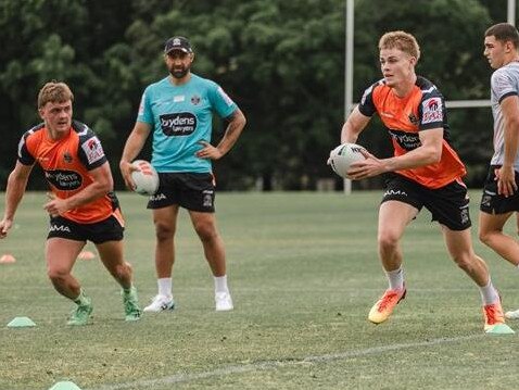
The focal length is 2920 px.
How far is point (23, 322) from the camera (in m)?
19.66
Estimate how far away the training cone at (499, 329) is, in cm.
1787.5
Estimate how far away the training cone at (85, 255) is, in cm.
3375.0
